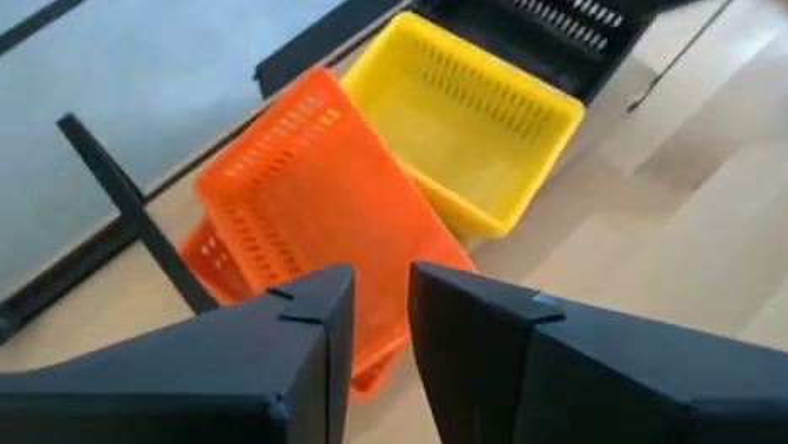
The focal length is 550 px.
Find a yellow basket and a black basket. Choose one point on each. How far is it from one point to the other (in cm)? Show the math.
Yellow basket: pixel (476, 125), depth ~ 44.1 cm
Black basket: pixel (532, 10), depth ~ 48.8 cm
Offset in the image plane ~ 12.7 cm
Depth offset = 48.8 - 44.1 = 4.7 cm
Distance = sqrt(offset in the image plane**2 + depth offset**2) = sqrt(12.7**2 + 4.7**2) = 13.5 cm
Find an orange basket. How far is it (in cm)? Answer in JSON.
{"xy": [314, 203], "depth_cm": 37.4}
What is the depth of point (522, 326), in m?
0.067
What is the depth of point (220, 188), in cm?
36.9
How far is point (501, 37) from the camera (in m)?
0.494
